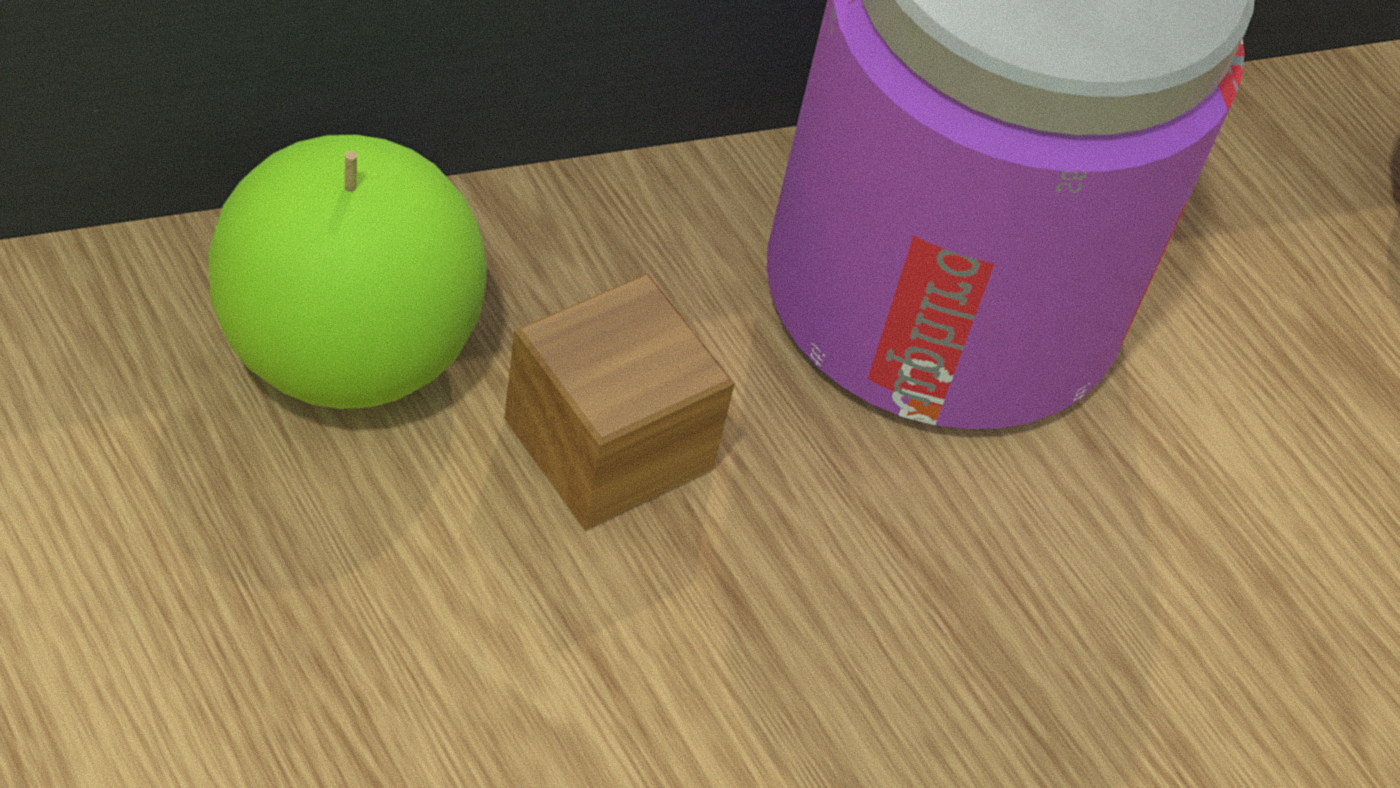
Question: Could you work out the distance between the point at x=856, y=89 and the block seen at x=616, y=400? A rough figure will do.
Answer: The distance of the point at x=856, y=89 from the block seen at x=616, y=400 is about 0.08 metres.

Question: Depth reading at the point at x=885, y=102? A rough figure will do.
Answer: Measured from the camera, the point at x=885, y=102 is 0.47 metres away.

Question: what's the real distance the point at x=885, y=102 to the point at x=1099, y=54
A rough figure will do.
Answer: The real-world distance between the point at x=885, y=102 and the point at x=1099, y=54 is approximately 0.04 metres.

